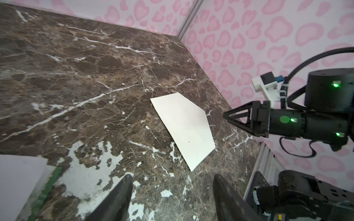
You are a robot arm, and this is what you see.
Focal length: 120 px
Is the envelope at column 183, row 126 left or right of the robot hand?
right

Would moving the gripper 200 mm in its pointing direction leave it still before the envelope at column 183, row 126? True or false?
true

